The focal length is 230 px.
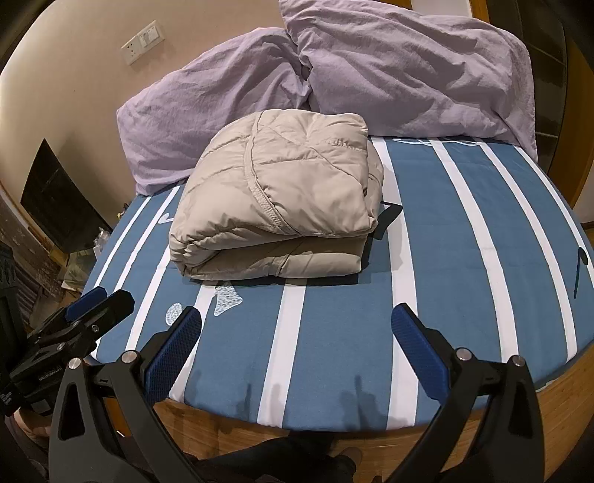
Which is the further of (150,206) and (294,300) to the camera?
(150,206)

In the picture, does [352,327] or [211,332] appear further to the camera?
[211,332]

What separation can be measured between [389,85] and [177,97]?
484 mm

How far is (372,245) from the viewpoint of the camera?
26.6 cm

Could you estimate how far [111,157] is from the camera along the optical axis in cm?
70.8

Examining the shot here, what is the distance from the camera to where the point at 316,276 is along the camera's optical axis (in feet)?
0.79

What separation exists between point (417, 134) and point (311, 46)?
0.985 ft

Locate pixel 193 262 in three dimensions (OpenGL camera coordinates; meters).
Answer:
(-0.133, -0.026, -0.265)

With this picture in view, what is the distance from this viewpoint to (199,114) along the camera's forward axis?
1.456 ft

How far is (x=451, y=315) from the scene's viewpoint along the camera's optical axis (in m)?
0.18

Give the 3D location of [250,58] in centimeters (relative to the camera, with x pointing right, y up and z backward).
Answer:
(-10.8, 40.3, -37.3)

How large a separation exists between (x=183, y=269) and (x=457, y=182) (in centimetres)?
44.4

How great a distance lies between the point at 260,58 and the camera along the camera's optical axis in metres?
0.38

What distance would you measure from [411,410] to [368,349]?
0.244 feet

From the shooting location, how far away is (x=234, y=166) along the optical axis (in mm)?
255

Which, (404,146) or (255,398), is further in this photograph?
(404,146)

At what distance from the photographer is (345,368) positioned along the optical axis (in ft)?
0.60
